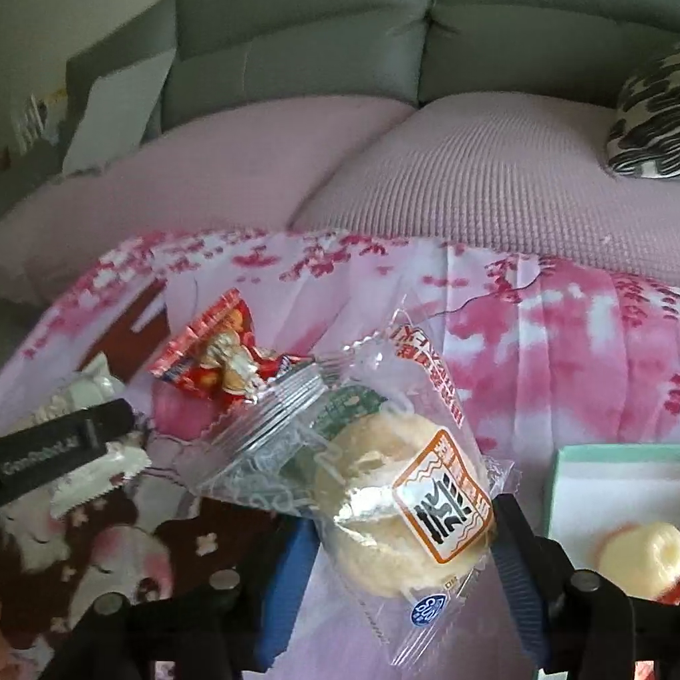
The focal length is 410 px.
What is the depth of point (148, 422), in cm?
23.5
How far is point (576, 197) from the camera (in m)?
0.34
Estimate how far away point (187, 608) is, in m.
0.07
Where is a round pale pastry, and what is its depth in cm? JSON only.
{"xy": [371, 542], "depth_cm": 9.7}
